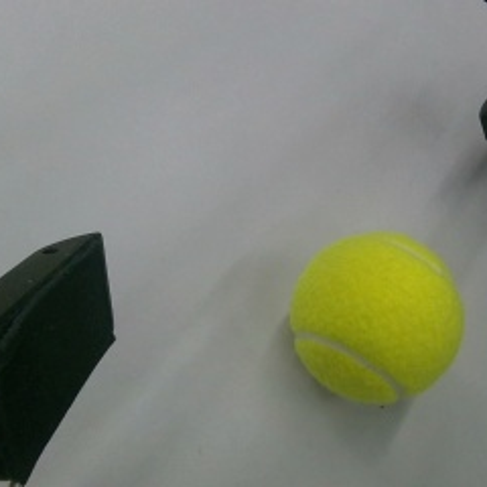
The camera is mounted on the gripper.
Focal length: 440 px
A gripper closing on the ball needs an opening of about 6.2 cm.
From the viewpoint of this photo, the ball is 14.4 cm away.
